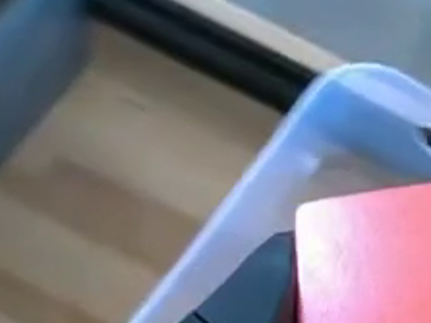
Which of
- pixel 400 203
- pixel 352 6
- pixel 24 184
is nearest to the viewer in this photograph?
pixel 400 203

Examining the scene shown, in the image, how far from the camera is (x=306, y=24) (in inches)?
42.22

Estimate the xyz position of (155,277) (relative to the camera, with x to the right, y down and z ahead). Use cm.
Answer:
(-2.5, 5.1, 28.7)

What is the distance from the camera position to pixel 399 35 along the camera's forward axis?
1071 mm

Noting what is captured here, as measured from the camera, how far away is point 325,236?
0.093 meters

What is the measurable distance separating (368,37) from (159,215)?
2.811 ft

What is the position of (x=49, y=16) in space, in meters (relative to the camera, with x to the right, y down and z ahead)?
(-0.064, -0.057, 0.261)

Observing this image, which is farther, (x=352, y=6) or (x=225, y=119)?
(x=352, y=6)

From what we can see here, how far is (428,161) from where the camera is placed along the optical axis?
265 millimetres

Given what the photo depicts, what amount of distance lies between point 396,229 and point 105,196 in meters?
0.225

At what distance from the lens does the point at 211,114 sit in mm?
318

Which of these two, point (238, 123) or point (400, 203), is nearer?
point (400, 203)

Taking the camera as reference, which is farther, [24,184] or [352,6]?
[352,6]

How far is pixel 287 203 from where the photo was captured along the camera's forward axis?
29.2 centimetres

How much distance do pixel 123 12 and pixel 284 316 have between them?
26.7 cm

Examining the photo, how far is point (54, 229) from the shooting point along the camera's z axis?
0.297 metres

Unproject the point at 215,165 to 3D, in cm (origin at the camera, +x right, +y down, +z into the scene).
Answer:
(0.1, 0.2, 30.7)

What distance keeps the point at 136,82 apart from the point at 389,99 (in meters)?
0.135

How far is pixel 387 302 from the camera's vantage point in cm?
8.3

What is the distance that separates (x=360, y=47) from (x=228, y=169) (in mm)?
813

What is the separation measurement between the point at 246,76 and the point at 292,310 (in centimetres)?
23.6

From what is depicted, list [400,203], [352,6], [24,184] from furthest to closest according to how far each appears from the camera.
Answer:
1. [352,6]
2. [24,184]
3. [400,203]

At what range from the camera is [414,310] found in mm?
82
